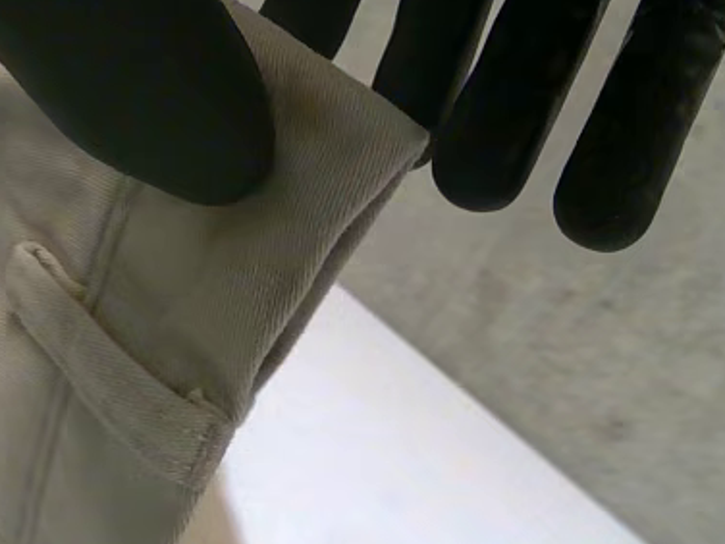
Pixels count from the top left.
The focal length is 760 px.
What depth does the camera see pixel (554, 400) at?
around 0.79 meters
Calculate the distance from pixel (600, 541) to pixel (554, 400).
around 0.14 meters
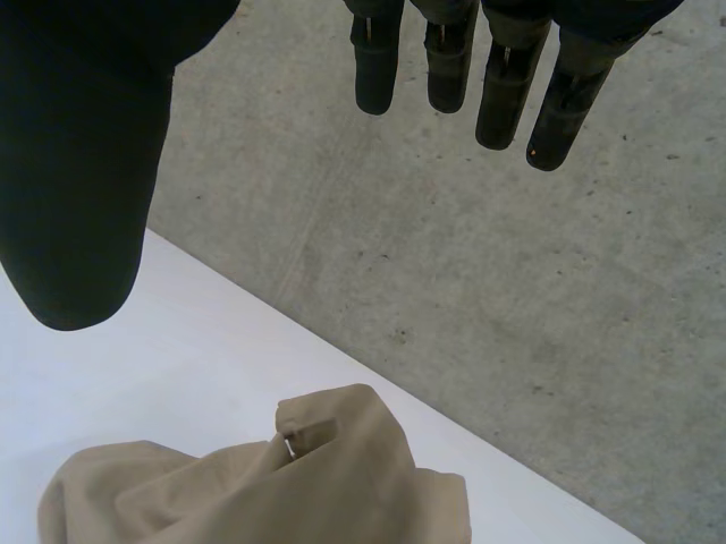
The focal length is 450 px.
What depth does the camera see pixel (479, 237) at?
around 0.62 meters
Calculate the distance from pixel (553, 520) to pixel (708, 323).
around 0.31 meters
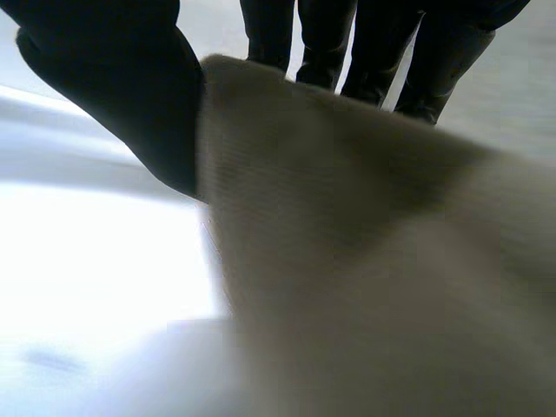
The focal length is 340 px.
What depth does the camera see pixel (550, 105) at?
around 0.58 meters
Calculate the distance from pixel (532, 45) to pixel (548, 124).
around 0.15 meters
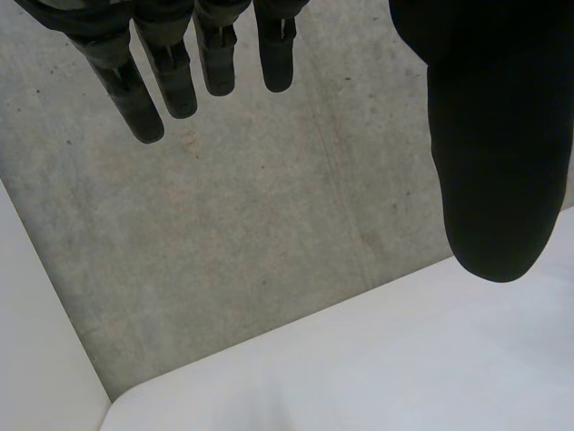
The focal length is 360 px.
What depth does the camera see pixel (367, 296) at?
around 0.73 meters
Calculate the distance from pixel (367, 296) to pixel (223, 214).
around 0.34 meters
